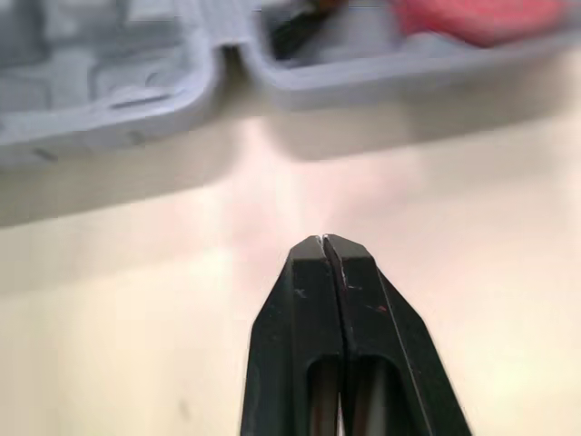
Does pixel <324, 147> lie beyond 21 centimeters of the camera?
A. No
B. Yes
A.
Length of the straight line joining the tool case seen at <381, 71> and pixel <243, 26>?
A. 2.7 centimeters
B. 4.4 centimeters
B.
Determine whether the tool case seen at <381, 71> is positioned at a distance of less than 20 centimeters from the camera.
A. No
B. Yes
B.
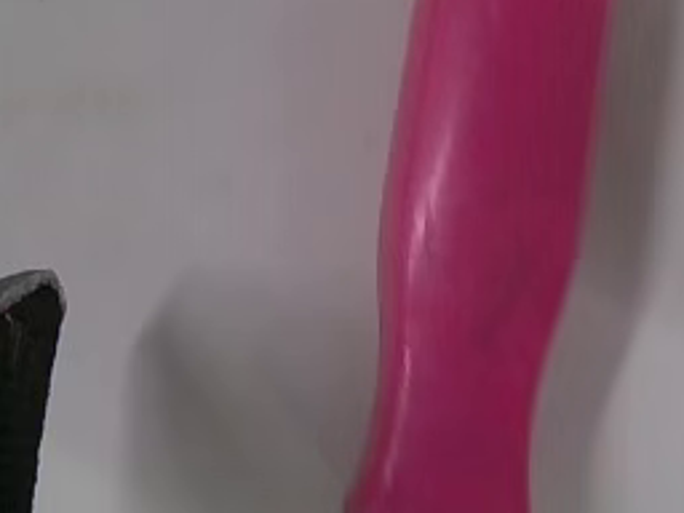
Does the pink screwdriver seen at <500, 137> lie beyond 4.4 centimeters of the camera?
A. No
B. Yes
B.
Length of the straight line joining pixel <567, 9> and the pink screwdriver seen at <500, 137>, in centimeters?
1.5 centimeters
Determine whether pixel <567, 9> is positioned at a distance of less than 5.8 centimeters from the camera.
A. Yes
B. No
B.
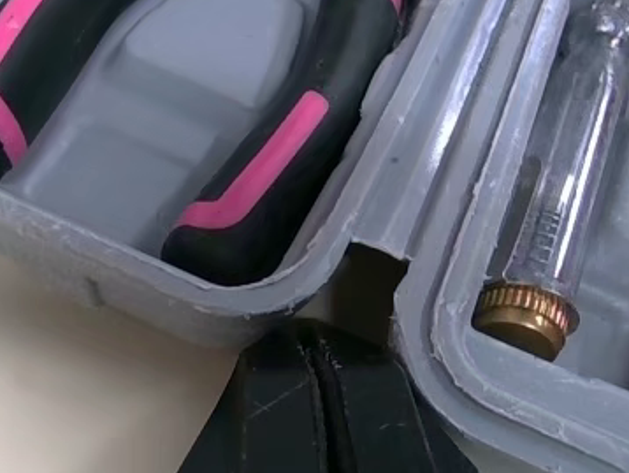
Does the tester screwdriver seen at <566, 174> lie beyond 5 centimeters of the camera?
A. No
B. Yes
B.
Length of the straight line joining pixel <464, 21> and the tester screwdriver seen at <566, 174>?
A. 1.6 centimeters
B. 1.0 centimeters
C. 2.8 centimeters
C.
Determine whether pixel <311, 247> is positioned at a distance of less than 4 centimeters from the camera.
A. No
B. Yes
A.
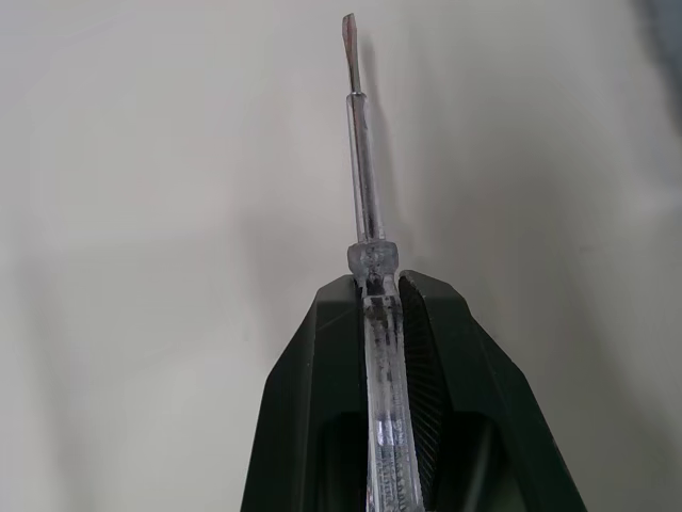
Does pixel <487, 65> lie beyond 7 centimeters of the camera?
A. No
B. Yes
B.
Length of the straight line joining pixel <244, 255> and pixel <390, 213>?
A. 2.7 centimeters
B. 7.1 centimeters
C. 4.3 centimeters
C.
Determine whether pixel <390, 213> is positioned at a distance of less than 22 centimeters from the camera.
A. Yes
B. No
A.
